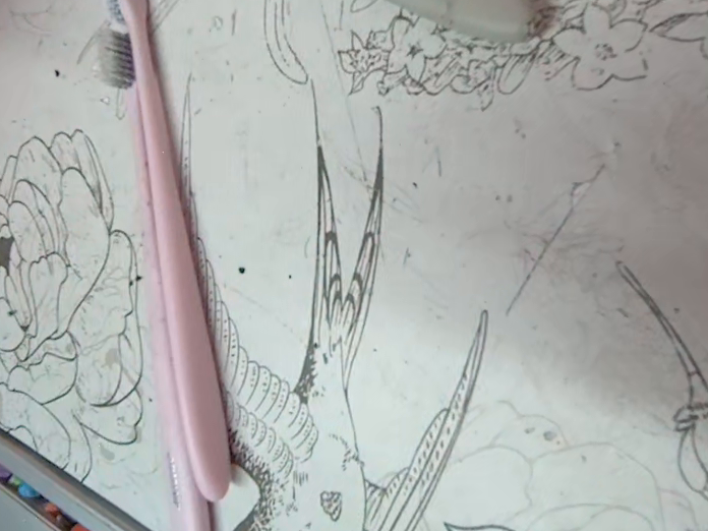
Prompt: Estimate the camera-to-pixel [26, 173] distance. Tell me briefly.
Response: Estimated at 29.0 cm.

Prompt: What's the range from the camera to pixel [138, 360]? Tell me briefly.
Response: I'd estimate 26.1 cm.

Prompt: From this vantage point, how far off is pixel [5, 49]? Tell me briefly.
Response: Approximately 29.5 cm.

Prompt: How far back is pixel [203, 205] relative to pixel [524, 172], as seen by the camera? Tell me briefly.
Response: I'd say 6.0 cm.

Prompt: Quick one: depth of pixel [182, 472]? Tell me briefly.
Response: Looks like 23.7 cm.

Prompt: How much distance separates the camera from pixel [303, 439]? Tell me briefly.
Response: Depth: 22.3 cm.

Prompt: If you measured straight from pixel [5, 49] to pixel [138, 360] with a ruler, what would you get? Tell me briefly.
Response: Roughly 14.7 cm.

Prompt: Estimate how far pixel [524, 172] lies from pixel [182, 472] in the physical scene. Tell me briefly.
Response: Somewhere around 14.6 cm.

